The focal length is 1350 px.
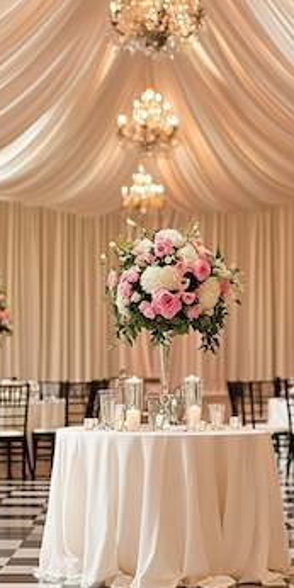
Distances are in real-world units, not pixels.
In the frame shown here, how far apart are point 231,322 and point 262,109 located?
6.65 meters

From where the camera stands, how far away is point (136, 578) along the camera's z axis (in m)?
6.10

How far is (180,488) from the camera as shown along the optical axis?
6.13 metres

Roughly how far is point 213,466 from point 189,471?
0.15 m

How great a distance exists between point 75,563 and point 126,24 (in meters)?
4.59

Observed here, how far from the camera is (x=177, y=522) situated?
614 cm

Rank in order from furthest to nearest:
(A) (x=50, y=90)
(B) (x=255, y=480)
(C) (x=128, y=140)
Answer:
(C) (x=128, y=140), (A) (x=50, y=90), (B) (x=255, y=480)

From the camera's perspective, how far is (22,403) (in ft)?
42.7

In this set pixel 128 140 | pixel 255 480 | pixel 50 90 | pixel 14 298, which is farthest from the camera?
pixel 14 298

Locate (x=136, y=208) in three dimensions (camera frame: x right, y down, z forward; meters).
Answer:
(-0.11, -0.92, 14.59)

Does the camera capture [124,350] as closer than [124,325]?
No

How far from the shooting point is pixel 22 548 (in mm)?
7649

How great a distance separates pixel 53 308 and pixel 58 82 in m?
7.38

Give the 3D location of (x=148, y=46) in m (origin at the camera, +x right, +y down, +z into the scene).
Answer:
(0.01, -1.79, 9.84)

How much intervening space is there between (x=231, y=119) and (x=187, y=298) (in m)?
5.90

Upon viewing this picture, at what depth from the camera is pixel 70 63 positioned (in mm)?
10337

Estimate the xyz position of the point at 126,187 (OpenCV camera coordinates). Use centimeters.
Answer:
(-22, -113, 1448)

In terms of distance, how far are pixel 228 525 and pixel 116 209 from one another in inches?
444

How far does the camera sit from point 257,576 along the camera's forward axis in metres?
6.28

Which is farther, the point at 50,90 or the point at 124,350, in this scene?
the point at 124,350

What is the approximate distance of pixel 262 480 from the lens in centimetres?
632

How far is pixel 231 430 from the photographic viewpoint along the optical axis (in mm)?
6557

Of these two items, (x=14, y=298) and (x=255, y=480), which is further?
(x=14, y=298)
